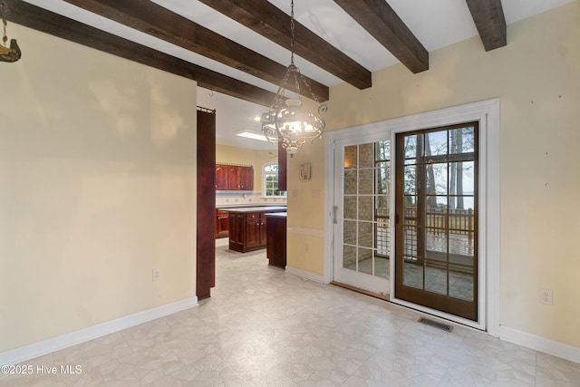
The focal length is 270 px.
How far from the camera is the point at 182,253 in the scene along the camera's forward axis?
9.84 ft

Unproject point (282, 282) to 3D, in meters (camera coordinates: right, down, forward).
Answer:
(-0.11, 1.25, 3.79)

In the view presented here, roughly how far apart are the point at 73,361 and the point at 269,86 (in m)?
3.44

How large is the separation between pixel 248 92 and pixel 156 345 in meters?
2.96

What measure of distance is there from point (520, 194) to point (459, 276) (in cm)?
94

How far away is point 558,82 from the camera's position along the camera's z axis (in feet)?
6.89

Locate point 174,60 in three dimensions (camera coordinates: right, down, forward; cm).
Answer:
(-123, -141, 285)

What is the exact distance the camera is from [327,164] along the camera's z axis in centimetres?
371

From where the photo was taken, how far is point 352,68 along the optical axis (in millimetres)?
2963

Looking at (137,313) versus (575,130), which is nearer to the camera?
(575,130)

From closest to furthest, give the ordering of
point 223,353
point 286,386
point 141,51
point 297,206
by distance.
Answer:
point 286,386, point 223,353, point 141,51, point 297,206

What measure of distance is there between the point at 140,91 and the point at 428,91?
290 cm

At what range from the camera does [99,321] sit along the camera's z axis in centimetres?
242

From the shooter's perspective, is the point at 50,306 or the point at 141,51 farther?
the point at 141,51

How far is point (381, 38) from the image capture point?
225 centimetres

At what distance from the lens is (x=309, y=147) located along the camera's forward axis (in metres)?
3.94

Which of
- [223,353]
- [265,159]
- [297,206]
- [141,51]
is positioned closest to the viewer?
[223,353]

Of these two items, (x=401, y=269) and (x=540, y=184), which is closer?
(x=540, y=184)

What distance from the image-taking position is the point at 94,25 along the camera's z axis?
7.60 feet

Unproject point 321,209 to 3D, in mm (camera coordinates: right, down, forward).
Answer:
(440, 229, 3779)

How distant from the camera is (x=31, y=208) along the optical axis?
2113 millimetres

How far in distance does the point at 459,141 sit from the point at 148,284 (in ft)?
11.2

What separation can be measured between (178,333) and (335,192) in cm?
244
